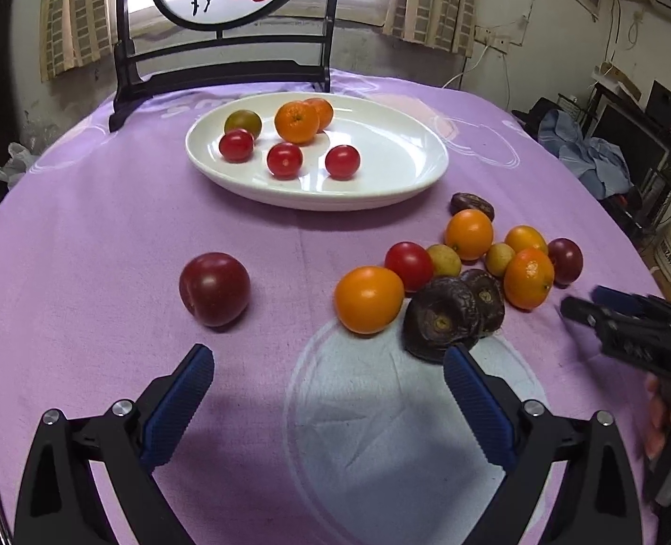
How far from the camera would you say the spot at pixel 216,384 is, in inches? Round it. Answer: Around 5 in
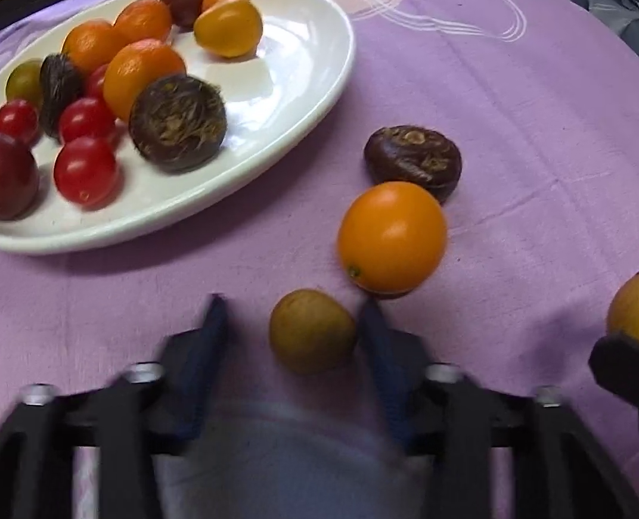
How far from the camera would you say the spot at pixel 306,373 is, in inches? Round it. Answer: Around 4 in
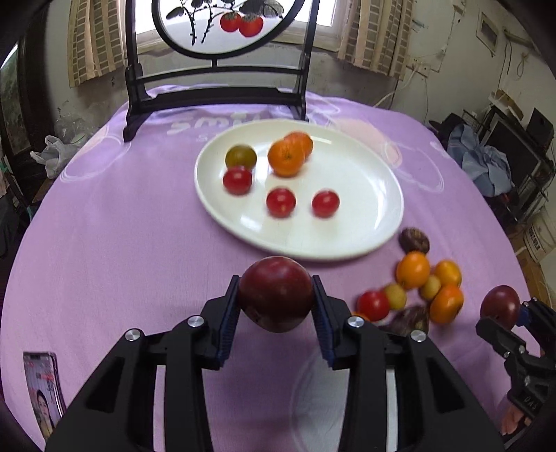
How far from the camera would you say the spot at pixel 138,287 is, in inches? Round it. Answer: Around 6 in
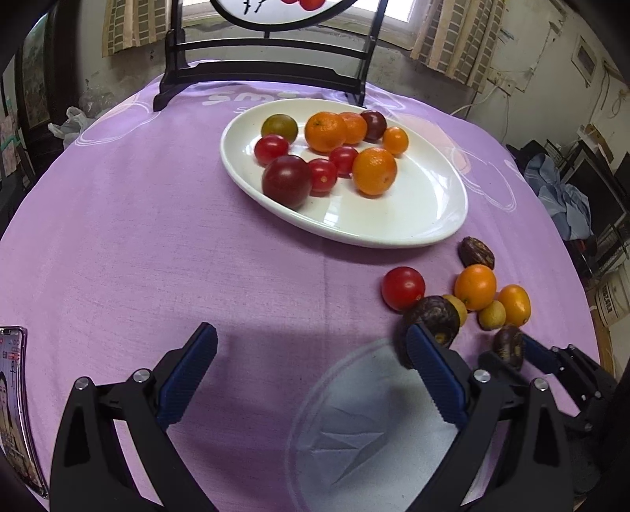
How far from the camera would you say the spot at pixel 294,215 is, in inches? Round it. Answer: Around 6 in
